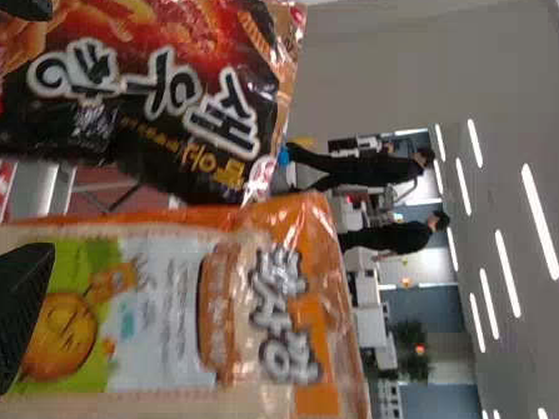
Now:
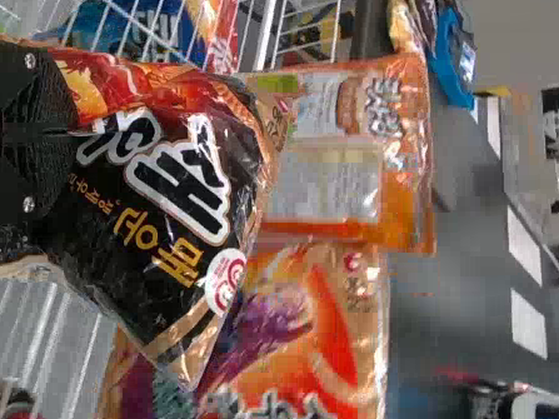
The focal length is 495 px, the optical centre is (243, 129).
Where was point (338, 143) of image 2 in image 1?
[201, 406]
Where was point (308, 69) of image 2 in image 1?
[139, 224]
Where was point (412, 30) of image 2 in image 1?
hidden
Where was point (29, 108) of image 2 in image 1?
moved
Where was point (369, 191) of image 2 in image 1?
out of view
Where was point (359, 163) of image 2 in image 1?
out of view
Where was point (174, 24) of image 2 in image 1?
out of view
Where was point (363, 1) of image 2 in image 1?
hidden
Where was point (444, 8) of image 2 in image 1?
hidden
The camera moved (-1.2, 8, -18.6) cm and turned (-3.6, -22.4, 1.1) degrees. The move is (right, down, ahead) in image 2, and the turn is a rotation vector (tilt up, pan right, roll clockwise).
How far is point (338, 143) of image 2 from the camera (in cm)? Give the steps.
In image 1: (201, 406)
Lens distortion: small
Without the rotation = (201, 406) rotated by (3.6, 22.4, -1.1) degrees = (403, 377)
Parallax in y = 377 - 143 = 234 px
Pixels from centre = 377 - 129 = 248 px
Depth = (focal length * move down - pixels from centre * move ahead) / parallax = (495 * 8 - 248 * (-18.6)) / 234 = (3960 - (-4612.8)) / 234 = 8572.8 / 234 = 36.6 cm
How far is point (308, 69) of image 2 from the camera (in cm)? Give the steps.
In image 1: (139, 224)
Lens distortion: small
Without the rotation = (139, 224) rotated by (3.6, 22.4, -1.1) degrees = (337, 191)
Parallax in y = 191 - 69 = 122 px
Pixels from centre = 191 - 129 = 62 px
Depth = (focal length * move down - pixels from centre * move ahead) / parallax = (495 * 8 - 62 * (-18.6)) / 122 = (3960 - (-1153.2)) / 122 = 5113.2 / 122 = 41.9 cm
